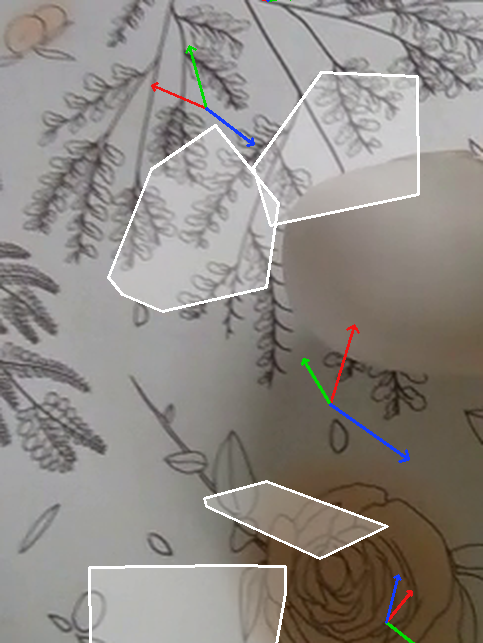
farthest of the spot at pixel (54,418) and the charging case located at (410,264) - the spot at pixel (54,418)
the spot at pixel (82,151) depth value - 14.0 centimetres
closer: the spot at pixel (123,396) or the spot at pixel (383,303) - the spot at pixel (383,303)
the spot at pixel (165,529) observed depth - 11.4 centimetres
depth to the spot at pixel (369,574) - 10.5 centimetres
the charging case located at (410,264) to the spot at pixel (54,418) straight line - 7.5 centimetres
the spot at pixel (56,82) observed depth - 14.7 centimetres
